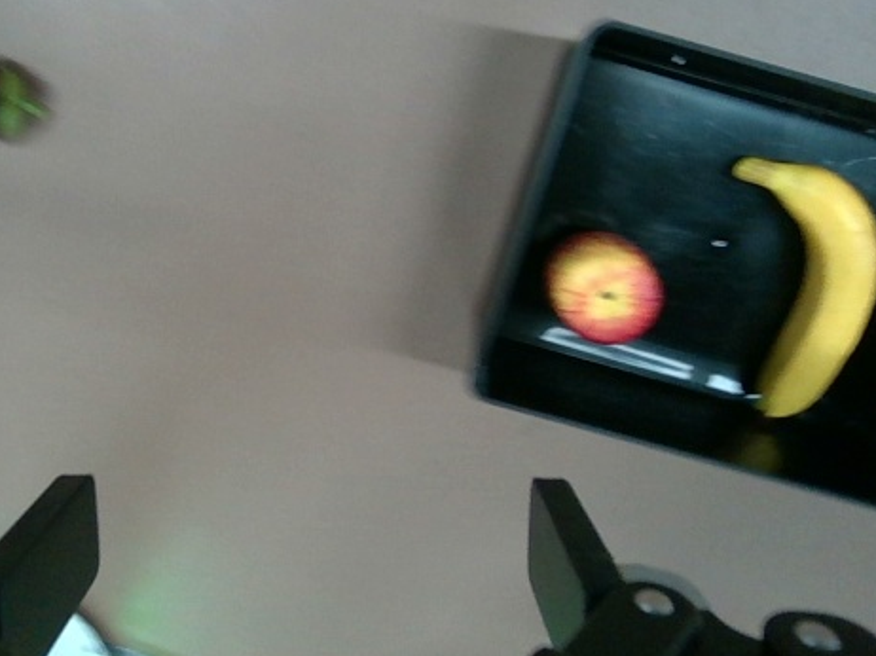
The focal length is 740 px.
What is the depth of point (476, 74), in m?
0.515
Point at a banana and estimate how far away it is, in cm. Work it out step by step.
Location: (842, 249)
Opposite edges: (802, 166), (827, 389)
Span in the image = sqrt((827 - 802)^2 + (389 - 166)^2) = 224 px
Actual span ≈ 16.0 cm
Depth = focal length * actual span / span in the image = 740 * 16.0 / 224 = 52.9 cm
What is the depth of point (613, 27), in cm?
40.3
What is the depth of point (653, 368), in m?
0.558
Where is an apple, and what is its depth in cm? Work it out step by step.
Location: (603, 283)
Opposite edges: (560, 245), (646, 330)
Span in the image = sqrt((646 - 560)^2 + (330 - 245)^2) = 121 px
Actual span ≈ 7.9 cm
Depth = focal length * actual span / span in the image = 740 * 7.9 / 121 = 48.3 cm
